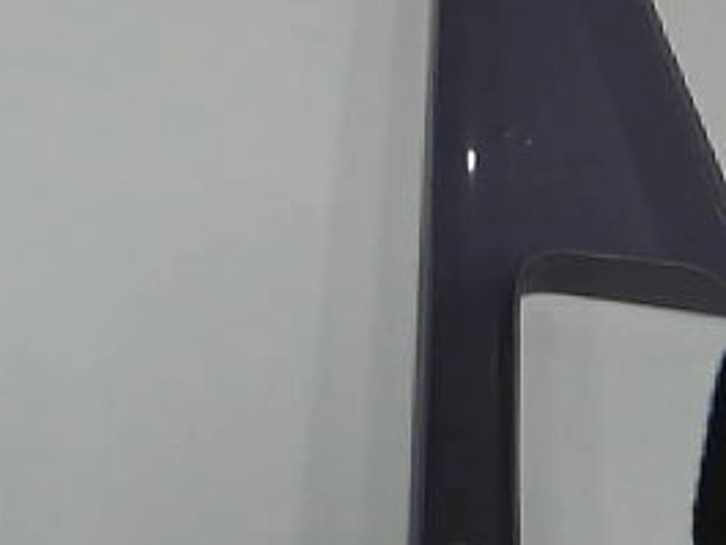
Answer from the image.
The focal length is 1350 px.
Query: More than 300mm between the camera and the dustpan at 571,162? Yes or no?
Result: yes
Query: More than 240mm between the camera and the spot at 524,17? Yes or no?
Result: yes
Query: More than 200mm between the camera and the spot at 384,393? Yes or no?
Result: yes
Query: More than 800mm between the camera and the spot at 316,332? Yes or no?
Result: no
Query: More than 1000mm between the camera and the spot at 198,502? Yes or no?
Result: no
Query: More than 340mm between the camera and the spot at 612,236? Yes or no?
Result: yes
